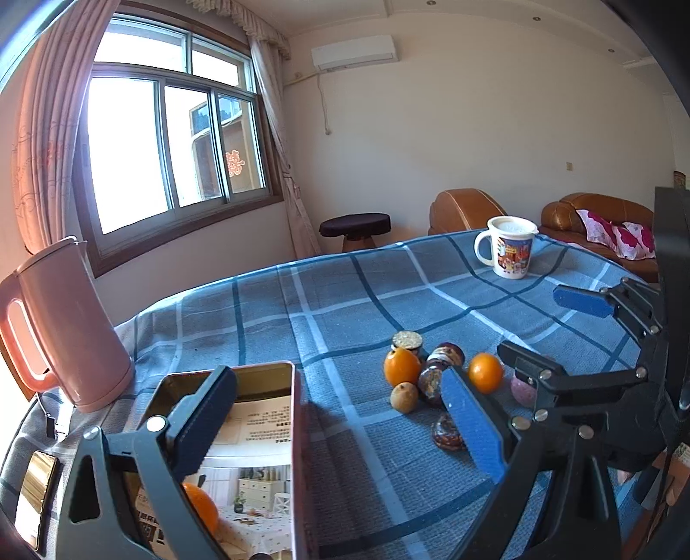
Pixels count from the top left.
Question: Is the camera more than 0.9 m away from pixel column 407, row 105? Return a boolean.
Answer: true

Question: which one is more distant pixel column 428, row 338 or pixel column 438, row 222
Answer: pixel column 438, row 222

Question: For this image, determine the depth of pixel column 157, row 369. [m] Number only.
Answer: 0.30

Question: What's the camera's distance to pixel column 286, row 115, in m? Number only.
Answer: 2.16

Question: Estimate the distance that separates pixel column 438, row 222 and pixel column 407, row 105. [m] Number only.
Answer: 1.23

